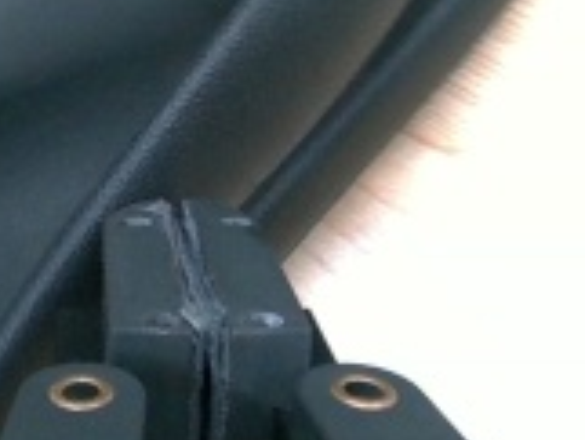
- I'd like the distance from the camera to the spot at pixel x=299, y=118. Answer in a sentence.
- The picture puts the spot at pixel x=299, y=118 at a depth of 14.0 centimetres.
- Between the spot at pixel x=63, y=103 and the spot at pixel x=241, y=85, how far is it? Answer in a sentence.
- The straight-line distance between the spot at pixel x=241, y=85 and the spot at pixel x=63, y=103 is 5.4 centimetres.
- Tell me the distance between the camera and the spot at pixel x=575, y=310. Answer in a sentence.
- The depth of the spot at pixel x=575, y=310 is 15.1 centimetres.
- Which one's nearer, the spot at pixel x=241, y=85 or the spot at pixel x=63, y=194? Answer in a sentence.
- Of the spot at pixel x=241, y=85 and the spot at pixel x=63, y=194, the lower depth value goes to the spot at pixel x=241, y=85.
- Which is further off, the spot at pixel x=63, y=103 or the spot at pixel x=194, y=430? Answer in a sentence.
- Seen from the camera, of the spot at pixel x=63, y=103 and the spot at pixel x=194, y=430 the further one is the spot at pixel x=63, y=103.
